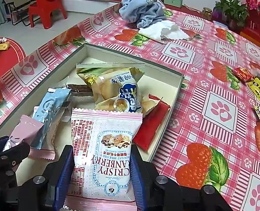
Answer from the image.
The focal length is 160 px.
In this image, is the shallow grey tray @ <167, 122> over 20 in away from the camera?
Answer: No
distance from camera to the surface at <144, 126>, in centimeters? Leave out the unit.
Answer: 21.7
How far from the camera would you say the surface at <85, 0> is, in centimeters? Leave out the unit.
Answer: 155.4
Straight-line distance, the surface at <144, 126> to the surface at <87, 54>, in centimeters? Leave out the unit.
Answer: 21.1
